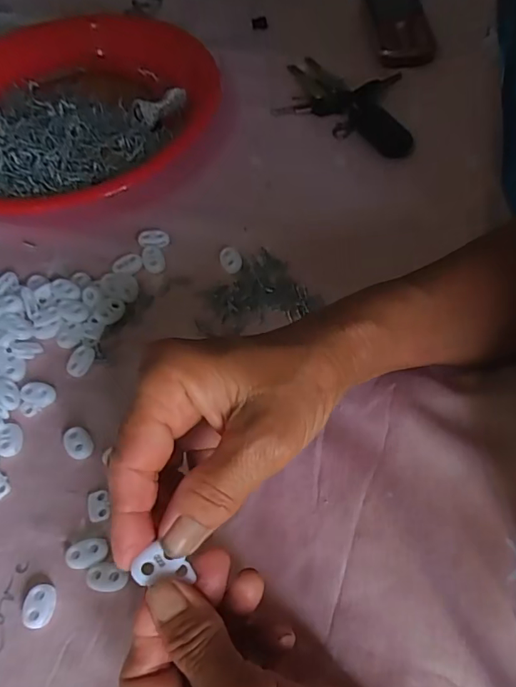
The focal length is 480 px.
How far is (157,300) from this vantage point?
38.3 centimetres

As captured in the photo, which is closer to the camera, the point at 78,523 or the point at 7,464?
the point at 78,523

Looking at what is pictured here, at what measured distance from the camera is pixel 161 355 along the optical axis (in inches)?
8.09

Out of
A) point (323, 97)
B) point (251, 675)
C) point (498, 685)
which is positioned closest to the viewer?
point (251, 675)

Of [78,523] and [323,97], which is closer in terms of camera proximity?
[78,523]

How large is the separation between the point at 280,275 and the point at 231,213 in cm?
7.4

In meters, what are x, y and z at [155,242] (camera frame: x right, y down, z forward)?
(-0.070, -0.063, 0.408)

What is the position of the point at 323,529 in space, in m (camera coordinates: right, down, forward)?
(0.037, 0.107, 0.251)

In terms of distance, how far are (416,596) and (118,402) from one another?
220 millimetres

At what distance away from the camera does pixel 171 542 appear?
18.9 centimetres

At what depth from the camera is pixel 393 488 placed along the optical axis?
0.252m

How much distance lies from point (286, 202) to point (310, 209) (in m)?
0.020

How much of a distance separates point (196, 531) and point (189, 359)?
0.070 metres

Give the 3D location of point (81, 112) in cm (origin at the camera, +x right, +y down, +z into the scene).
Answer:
(-14.1, -18.2, 51.2)

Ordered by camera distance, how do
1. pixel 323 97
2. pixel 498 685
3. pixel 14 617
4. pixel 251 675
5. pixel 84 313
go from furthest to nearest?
pixel 323 97 → pixel 84 313 → pixel 14 617 → pixel 498 685 → pixel 251 675

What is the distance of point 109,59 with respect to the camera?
556mm

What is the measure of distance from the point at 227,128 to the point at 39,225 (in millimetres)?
175

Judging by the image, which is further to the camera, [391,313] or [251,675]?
[391,313]

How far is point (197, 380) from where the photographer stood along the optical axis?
0.656 feet

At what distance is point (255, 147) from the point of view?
468mm

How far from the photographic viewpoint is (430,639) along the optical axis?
199mm

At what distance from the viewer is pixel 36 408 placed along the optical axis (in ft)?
1.109

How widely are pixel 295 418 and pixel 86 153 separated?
1.215 feet
